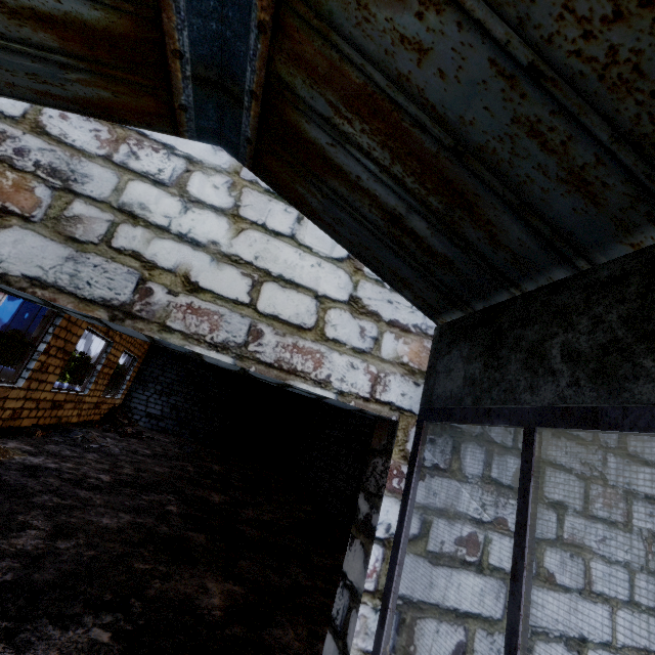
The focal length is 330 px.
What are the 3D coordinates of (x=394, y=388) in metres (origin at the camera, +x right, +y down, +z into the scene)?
(0.42, 0.38, 2.03)

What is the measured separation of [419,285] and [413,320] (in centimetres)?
28

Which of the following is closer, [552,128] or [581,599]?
[552,128]

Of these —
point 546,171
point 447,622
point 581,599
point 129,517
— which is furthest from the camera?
point 129,517

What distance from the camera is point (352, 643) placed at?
1.64 metres

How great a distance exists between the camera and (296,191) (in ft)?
6.48

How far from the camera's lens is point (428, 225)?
63.6 inches

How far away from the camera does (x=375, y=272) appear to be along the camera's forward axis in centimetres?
217

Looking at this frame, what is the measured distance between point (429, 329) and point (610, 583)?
6.88 feet

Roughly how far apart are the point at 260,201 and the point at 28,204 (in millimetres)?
1165

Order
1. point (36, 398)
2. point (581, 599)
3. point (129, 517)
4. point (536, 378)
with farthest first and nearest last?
point (36, 398) → point (129, 517) → point (581, 599) → point (536, 378)

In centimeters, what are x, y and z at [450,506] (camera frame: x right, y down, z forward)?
(74, 107, 197)

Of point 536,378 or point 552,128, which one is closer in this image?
point 552,128

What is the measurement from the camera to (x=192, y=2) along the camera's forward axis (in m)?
1.32

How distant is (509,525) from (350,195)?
7.29 feet

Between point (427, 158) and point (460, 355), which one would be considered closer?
point (427, 158)

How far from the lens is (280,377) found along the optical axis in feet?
6.01

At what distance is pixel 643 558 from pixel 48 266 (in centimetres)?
417

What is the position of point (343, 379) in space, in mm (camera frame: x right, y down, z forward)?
(94, 307, 1943)

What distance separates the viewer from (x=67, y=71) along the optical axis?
1.58 metres

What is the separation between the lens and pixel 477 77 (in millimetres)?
1043

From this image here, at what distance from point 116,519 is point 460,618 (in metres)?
5.25

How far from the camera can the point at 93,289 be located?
1.64 metres
